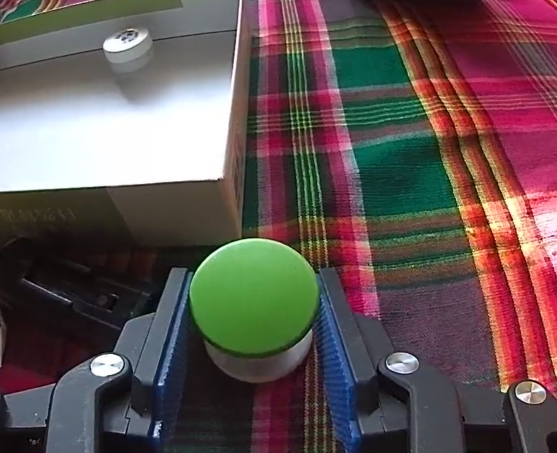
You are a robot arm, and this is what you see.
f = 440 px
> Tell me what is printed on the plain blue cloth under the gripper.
The cloth isn't plain blue; it's multicoloured plaid.
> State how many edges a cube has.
A cube has 12 edges.
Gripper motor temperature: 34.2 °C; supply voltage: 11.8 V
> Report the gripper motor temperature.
34.2 °C
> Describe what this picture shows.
A robotic gripper holds a small white container with a green round top above a colourful plaid cloth, next to an open white box with a small white round object inside.
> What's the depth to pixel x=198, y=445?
That's 4.5 inches.
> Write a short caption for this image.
Gripper grasping a green-topped object
